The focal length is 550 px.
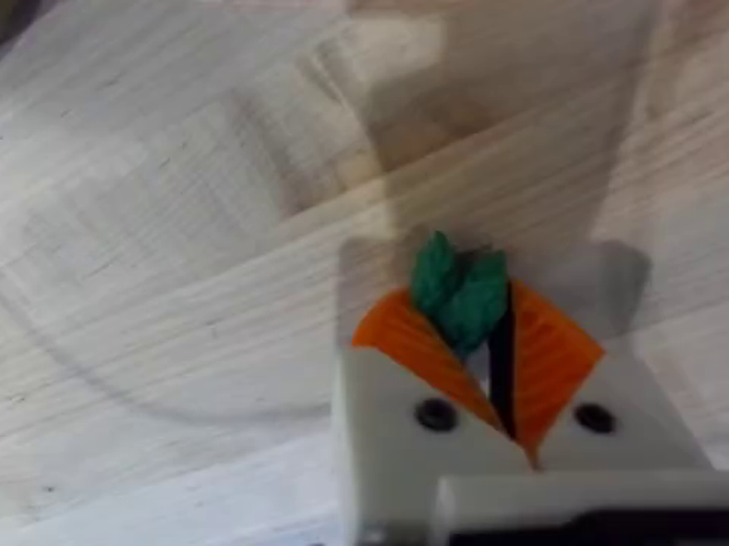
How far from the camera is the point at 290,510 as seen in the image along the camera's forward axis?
0.839 ft

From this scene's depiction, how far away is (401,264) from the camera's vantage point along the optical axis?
20.0 cm

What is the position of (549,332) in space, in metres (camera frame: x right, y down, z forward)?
(0.055, 0.018, 0.169)

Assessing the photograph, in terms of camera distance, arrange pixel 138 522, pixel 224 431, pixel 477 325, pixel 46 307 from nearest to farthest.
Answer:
pixel 477 325
pixel 46 307
pixel 224 431
pixel 138 522

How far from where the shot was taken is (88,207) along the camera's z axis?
7.65 inches

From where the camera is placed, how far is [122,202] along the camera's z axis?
19.3 centimetres

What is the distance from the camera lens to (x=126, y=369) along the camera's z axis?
0.224m

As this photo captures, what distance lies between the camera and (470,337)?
18.0 cm

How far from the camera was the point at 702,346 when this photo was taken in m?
0.211

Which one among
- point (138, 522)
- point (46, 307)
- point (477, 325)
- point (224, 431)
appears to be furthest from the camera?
point (138, 522)

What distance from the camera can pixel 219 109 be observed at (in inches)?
7.04

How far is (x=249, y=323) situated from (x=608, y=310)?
0.132m

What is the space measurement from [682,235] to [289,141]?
135 mm

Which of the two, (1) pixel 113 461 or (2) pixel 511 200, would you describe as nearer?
(2) pixel 511 200

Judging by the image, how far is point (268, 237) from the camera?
0.647ft

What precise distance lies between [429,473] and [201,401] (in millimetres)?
139

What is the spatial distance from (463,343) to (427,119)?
0.239 feet

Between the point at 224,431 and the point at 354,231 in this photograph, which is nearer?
the point at 354,231

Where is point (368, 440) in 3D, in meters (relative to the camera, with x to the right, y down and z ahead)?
(0.001, 0.039, 0.128)

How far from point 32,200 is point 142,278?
0.155 feet

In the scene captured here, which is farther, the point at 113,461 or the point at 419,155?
the point at 113,461

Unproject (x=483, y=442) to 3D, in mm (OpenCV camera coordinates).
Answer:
(27, 39, 128)

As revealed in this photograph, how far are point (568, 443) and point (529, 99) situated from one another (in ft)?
0.340
